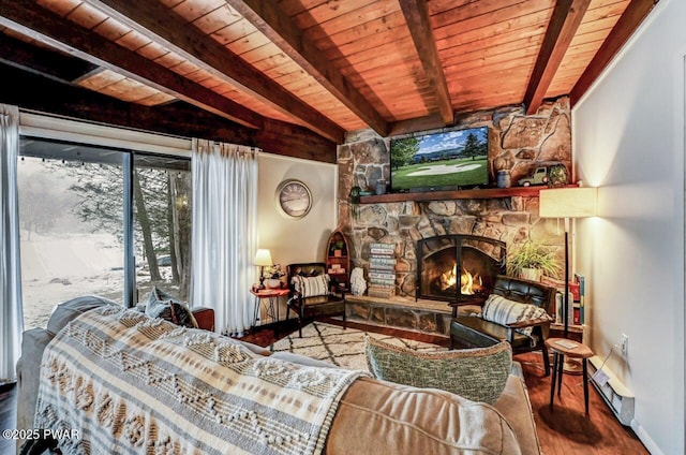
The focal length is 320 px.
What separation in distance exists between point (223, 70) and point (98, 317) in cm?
193

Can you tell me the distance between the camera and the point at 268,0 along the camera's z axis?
1941 mm

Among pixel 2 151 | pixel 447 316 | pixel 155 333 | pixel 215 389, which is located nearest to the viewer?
pixel 215 389

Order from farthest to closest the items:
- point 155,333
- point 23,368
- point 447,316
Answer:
point 447,316 → point 23,368 → point 155,333

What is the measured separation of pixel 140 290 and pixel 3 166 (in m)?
1.55

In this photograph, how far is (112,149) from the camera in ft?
10.6

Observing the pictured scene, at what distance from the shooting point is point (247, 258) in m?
4.09

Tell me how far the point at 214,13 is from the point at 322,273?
10.6ft

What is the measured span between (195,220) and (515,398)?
3523mm

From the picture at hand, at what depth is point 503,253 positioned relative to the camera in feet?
12.9

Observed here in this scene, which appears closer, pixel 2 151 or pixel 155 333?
pixel 155 333

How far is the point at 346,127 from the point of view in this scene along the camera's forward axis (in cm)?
478

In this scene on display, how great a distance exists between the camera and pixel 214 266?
12.5 feet

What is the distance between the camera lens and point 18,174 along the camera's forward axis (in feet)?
9.11

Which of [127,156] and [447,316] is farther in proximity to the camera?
[447,316]

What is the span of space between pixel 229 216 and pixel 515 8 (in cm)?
337

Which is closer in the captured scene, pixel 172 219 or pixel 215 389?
pixel 215 389

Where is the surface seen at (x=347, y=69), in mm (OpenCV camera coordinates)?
(44, -1435, 2916)

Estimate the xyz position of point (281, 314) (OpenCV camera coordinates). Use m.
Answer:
(-0.86, 1.22, 4.49)

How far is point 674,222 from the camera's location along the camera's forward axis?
1.75m

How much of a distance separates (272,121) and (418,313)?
3.18 m

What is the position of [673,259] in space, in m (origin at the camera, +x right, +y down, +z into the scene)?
(1.81, 0.17, 1.76)

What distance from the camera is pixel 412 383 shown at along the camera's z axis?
1.08 metres
